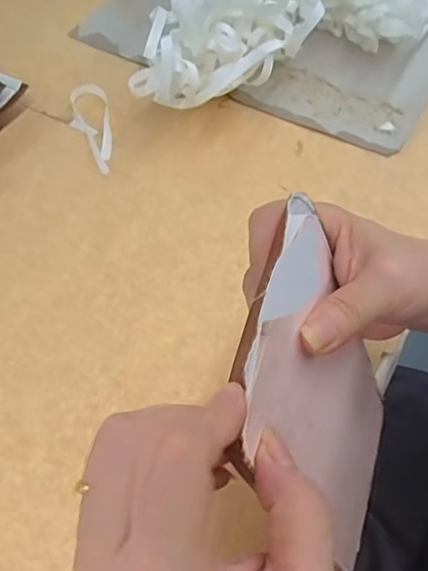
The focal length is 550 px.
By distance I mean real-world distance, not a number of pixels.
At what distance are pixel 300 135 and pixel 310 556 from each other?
39.6 cm

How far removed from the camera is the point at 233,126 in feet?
1.656

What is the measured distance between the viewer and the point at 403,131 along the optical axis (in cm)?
49.2

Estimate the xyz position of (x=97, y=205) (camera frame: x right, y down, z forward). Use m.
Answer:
(-0.097, -0.066, 0.459)

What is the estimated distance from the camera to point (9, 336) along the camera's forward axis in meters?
0.402

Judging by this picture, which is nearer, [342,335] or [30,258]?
[342,335]

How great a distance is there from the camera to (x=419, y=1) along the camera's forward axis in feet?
1.674

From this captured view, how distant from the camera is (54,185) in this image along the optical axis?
0.469m

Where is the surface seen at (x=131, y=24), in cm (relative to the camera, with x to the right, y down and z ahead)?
(-8.6, -27.1, 57.6)

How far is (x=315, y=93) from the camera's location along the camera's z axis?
0.525m

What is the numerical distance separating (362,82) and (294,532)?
0.473 meters

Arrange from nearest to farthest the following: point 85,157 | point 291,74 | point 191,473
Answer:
point 191,473 → point 85,157 → point 291,74

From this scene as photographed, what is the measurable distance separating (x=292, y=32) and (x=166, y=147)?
0.146m

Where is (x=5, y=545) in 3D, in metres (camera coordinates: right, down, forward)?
(-0.124, 0.154, 0.330)

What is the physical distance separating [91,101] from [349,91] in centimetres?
24.6

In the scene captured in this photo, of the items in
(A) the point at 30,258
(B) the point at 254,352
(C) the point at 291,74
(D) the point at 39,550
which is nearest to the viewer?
(B) the point at 254,352

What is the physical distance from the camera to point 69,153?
19.20 inches

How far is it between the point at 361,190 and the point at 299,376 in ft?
0.874

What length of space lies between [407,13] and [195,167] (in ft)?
0.772

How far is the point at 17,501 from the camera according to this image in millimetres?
344

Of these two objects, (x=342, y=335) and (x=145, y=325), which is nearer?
(x=342, y=335)

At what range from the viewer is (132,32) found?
0.568 metres

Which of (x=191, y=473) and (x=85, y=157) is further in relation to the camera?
(x=85, y=157)
